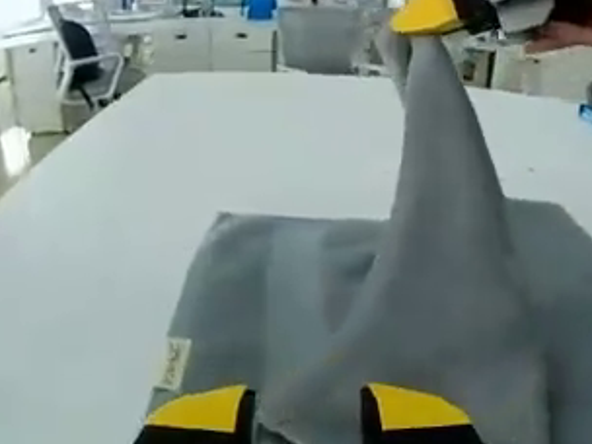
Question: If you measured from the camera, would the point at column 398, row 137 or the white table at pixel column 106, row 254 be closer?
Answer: The white table at pixel column 106, row 254.

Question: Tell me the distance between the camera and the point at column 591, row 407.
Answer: 7.3 inches.

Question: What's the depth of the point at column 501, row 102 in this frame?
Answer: 35.5 inches.

